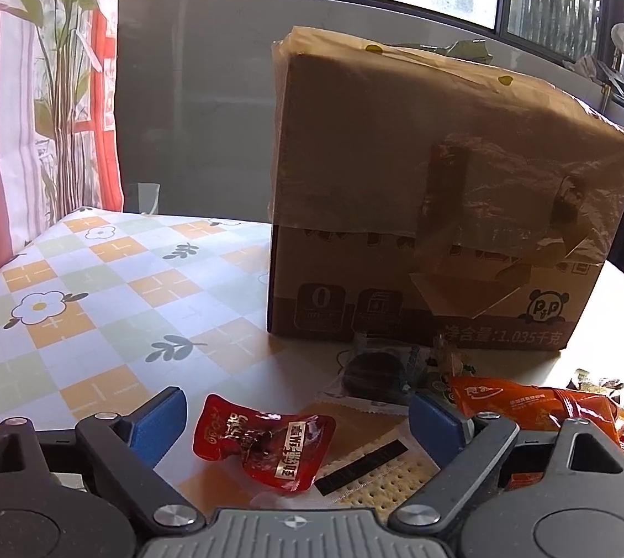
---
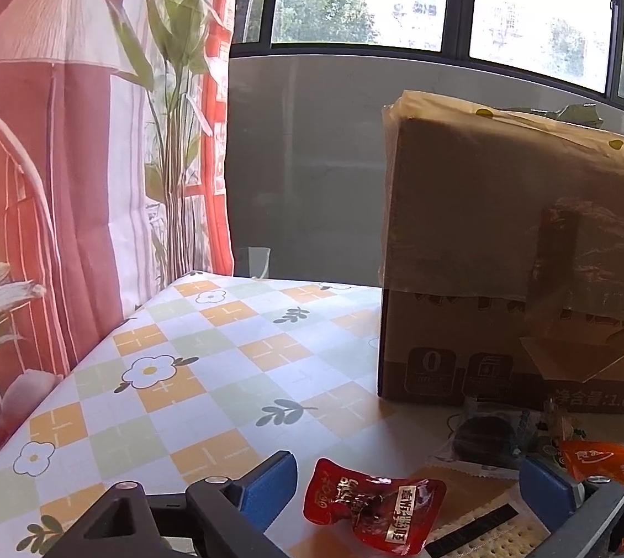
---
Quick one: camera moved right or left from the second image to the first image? right
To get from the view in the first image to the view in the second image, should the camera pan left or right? left
